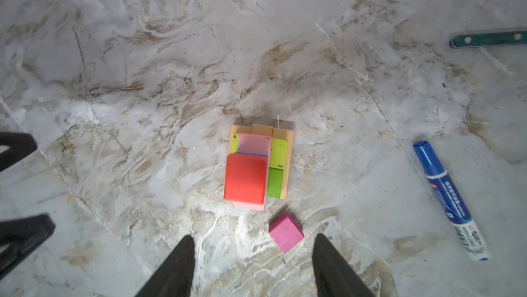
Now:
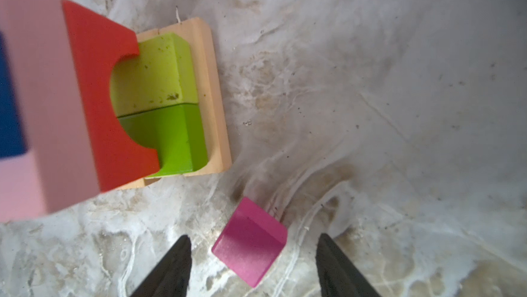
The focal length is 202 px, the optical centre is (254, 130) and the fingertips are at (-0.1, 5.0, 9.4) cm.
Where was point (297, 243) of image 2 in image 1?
[305, 238]
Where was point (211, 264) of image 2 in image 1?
[258, 239]
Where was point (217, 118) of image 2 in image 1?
[287, 173]
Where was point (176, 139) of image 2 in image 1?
[276, 183]
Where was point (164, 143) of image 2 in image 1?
[269, 183]
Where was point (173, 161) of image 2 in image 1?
[271, 192]
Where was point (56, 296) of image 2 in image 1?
[149, 238]
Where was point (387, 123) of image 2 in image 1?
[355, 197]
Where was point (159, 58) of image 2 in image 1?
[278, 148]
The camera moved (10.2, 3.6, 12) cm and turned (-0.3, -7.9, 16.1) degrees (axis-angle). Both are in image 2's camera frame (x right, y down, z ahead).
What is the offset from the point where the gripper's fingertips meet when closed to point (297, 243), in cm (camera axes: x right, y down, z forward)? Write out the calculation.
Same point in image 1: (305, 238)
Lens distortion: small
With the camera's turn undone = (305, 238) rotated by (0.3, 7.9, -16.1) degrees = (365, 219)
Shift in x = 365 - 297 = 68 px
Pixels from centre = 365 - 254 = 111 px
Depth = (focal length · move right - pixels from centre · move ahead) / shift = (202 · 10.2 - 111 · 12) / 68 = (2060.4 - 1332) / 68 = 728.4 / 68 = 10.7 cm
Right of the camera ≈ 2.3 cm
Down from the camera ≈ 5.6 cm
From the fingertips = (right, down, depth) - fingertips = (2.3, 5.6, 10.7) - (-0.1, 5.0, 9.4) = (2.4, 0.6, 1.3) cm
Would closing now pinch that exact spot? maybe
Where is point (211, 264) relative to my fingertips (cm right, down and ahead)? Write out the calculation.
Same point in image 1: (258, 239)
Lens distortion: small
With the camera's turn undone = (258, 239) rotated by (0.3, 7.9, -16.1) degrees = (316, 231)
Shift in x = 316 - 211 = 105 px
Pixels from centre = 316 - 254 = 62 px
Depth = (focal length · move right - pixels from centre · move ahead) / shift = (202 · 10.2 - 62 · 12) / 105 = (2060.4 - 744) / 105 = 1316.4 / 105 = 12.5 cm
Right of the camera ≈ -2.7 cm
Down from the camera ≈ 7.7 cm
From the fingertips = (right, down, depth) - fingertips = (-2.7, 7.7, 12.5) - (-0.1, 5.0, 9.4) = (-2.6, 2.7, 3.1) cm
Would closing now pinch that exact spot? no
